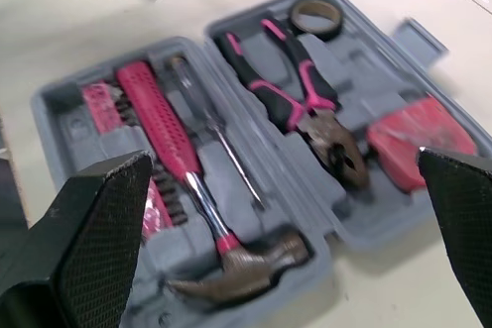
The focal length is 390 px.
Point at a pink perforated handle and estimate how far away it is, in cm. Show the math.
Position in the image: (168, 137)
Opposite edges: (143, 129), (175, 113)
Size in the image = sqrt((175 - 143)^2 + (129 - 113)^2) = 36 px
Actual size: about 2.3 cm
Distance from the camera = focal length * actual size / size in the image = 390 * 2.3 / 36 = 24.9 cm
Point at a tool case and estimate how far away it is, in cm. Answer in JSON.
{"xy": [375, 70], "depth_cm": 28.0}
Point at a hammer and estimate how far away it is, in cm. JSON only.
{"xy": [249, 273], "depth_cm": 20.1}
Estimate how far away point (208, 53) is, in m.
0.289
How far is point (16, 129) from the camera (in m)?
0.273
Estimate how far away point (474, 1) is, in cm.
33.7
